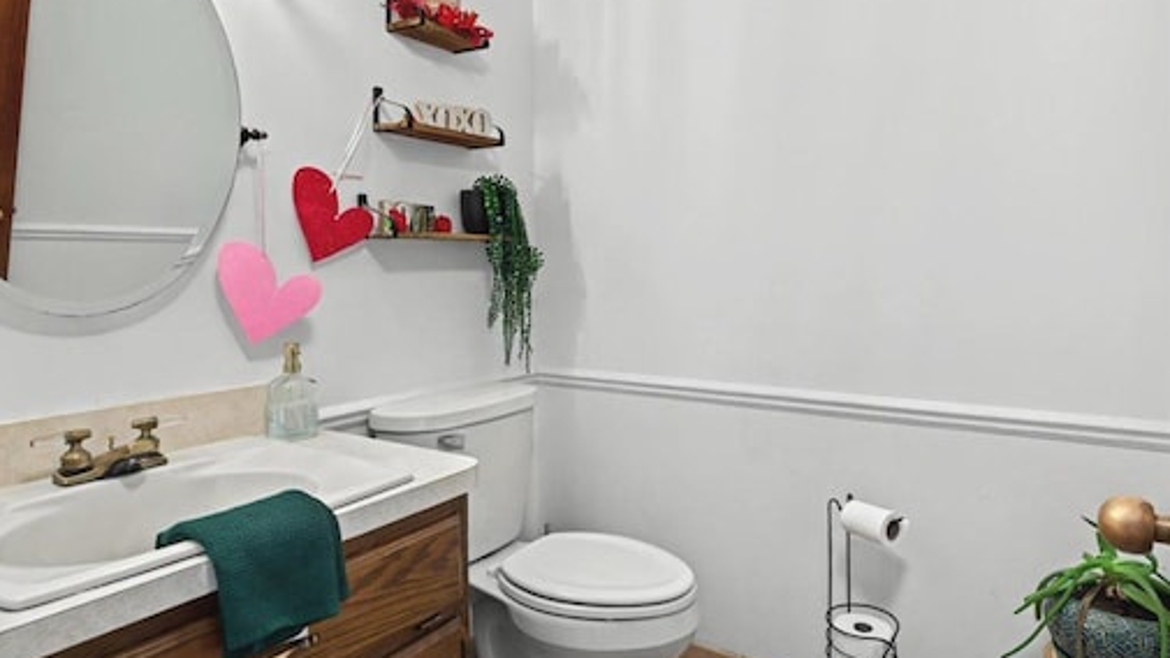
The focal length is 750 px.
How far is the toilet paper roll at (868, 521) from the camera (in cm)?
175.4
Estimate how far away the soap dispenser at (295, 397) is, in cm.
163.2
